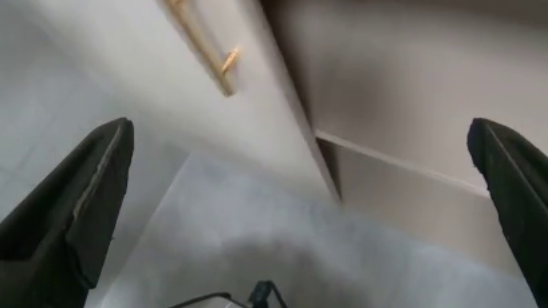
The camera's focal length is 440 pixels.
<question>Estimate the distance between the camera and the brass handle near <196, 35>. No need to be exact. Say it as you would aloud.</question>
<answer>Sixteen inches.</answer>
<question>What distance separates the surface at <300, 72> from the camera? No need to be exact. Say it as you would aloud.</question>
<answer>Twenty-two inches.</answer>
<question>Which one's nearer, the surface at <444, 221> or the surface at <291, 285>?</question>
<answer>The surface at <444, 221>.</answer>
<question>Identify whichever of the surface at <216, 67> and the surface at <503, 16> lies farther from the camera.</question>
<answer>The surface at <503, 16>.</answer>
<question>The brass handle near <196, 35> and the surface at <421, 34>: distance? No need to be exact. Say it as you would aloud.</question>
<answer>Eleven inches.</answer>
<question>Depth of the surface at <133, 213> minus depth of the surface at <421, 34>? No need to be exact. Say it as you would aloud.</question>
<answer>Seventeen inches.</answer>
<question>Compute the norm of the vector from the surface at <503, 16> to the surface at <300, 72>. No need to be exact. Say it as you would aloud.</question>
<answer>Ten inches.</answer>
